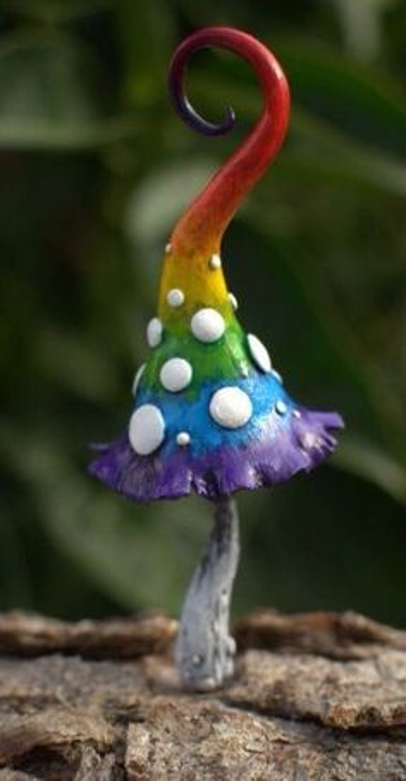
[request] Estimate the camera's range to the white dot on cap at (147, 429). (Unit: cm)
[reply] 26.5 cm.
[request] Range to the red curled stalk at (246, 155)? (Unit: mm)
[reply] 263 mm.
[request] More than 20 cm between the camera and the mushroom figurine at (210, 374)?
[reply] Yep.
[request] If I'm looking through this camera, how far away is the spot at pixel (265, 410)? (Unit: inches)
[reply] 10.5 in.
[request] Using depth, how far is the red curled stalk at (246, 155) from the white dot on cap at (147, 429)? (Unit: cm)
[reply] 3.5 cm.
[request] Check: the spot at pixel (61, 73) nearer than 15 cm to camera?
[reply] Nope.
